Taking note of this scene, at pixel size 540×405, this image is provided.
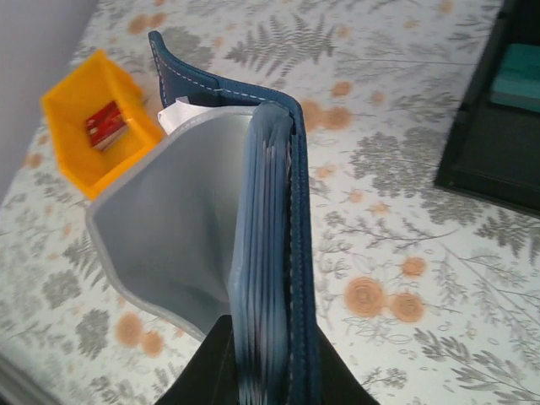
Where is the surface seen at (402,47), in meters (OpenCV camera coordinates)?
(0.153, -0.180, 0.423)

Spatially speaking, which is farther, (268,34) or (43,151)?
(43,151)

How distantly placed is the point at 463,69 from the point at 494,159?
0.11 metres

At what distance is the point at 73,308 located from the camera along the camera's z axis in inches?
19.18

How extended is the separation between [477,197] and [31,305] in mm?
587

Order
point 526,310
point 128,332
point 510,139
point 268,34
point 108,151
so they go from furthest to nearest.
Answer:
1. point 108,151
2. point 268,34
3. point 128,332
4. point 510,139
5. point 526,310

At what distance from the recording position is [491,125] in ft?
1.19

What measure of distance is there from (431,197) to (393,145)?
0.07m

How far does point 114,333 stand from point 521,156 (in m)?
0.50

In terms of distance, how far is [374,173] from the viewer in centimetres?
39.4

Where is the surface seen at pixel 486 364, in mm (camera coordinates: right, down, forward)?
(187, 140, 313)

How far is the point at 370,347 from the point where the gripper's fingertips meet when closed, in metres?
0.29

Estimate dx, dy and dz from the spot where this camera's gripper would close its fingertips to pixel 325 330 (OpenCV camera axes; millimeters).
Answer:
(56, 95, 271)

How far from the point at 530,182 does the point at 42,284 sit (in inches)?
24.32

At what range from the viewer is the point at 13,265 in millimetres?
553

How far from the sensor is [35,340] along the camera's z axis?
495 millimetres

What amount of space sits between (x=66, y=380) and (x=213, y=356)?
509 mm

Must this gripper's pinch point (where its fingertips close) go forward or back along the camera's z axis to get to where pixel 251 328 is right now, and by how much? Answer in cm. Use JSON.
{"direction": "back", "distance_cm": 2.6}

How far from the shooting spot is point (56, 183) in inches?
22.38

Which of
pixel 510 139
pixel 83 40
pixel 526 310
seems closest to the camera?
pixel 526 310

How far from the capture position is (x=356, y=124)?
41.6 cm

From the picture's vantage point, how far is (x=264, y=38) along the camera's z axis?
499mm

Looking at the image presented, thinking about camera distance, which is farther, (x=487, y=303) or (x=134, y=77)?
(x=134, y=77)

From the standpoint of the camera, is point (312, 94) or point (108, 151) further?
point (108, 151)

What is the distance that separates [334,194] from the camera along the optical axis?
40.2cm

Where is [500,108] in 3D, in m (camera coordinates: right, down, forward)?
(0.230, -0.094, 0.363)

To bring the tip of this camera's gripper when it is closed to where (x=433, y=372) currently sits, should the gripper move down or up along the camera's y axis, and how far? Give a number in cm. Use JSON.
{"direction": "down", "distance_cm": 11.8}
